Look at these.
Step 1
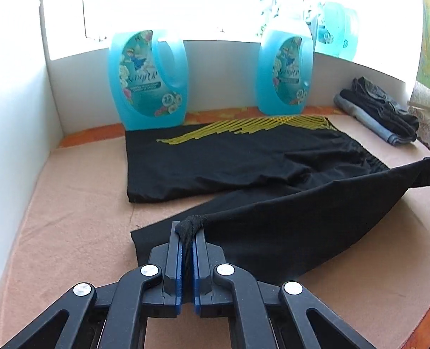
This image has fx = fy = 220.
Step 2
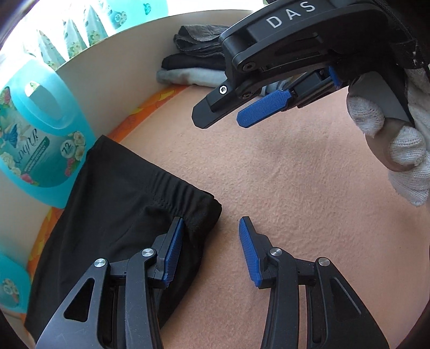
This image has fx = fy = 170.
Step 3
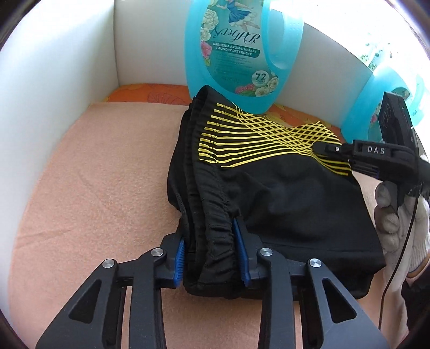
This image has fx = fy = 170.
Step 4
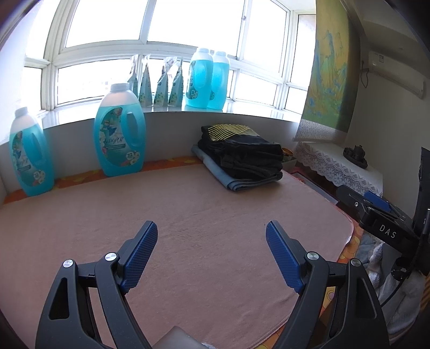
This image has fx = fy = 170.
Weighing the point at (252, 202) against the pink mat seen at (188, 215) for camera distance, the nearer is the pink mat seen at (188, 215).
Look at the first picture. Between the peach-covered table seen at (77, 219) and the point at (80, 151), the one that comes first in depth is the peach-covered table seen at (77, 219).
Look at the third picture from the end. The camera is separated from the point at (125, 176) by 159 mm.
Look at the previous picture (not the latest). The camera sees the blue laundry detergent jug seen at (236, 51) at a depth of 163 mm.
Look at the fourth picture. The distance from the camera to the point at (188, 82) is 645 mm.
